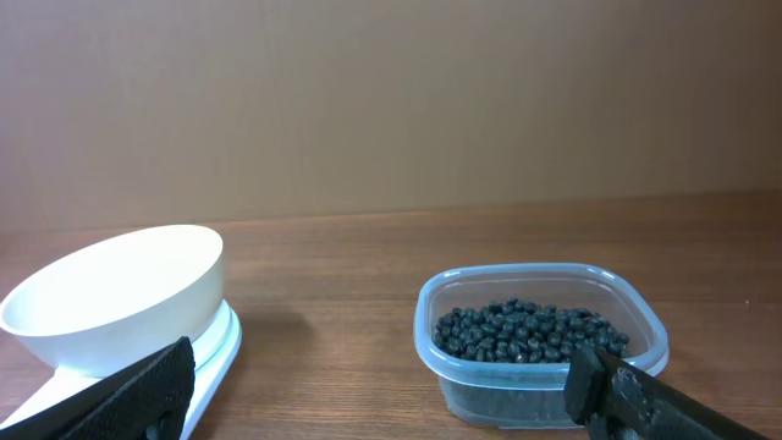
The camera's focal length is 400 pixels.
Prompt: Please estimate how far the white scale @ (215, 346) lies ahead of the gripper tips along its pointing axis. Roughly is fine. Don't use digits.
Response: Nineteen centimetres

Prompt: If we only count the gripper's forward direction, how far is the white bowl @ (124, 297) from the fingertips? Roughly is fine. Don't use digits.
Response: Twenty-five centimetres

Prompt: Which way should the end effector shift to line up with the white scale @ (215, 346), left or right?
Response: Left

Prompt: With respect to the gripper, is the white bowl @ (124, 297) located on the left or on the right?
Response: Left

